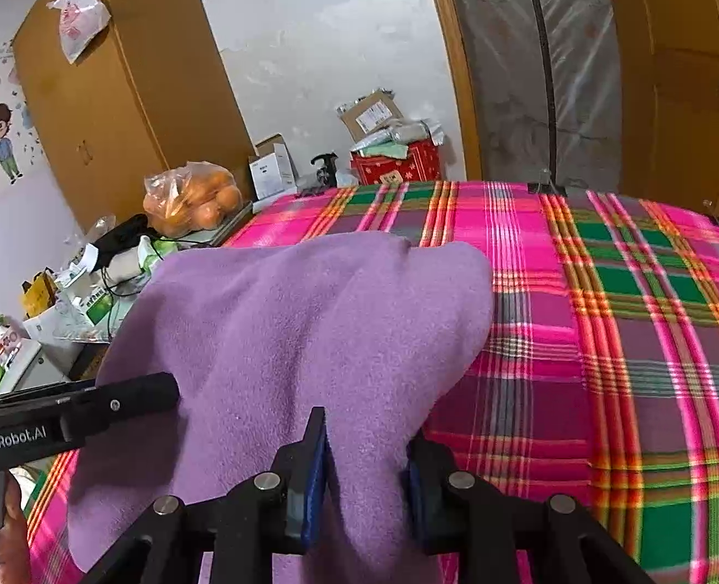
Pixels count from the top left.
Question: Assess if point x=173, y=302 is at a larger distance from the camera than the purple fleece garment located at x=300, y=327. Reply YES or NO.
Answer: YES.

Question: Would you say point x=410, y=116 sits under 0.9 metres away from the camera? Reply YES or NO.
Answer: NO.

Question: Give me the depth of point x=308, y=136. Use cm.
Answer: Roughly 138.4 centimetres.

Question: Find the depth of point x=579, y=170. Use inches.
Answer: Roughly 54.2 inches.

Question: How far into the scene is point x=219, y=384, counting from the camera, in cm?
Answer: Roughly 13.6 centimetres.

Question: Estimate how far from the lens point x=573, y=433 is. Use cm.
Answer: Roughly 13.7 centimetres.

